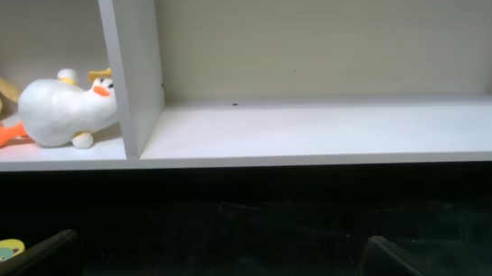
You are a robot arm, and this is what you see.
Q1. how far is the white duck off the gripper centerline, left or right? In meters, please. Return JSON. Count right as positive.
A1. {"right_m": -0.175}

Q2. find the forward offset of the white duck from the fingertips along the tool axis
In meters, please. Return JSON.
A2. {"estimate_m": 0.222}

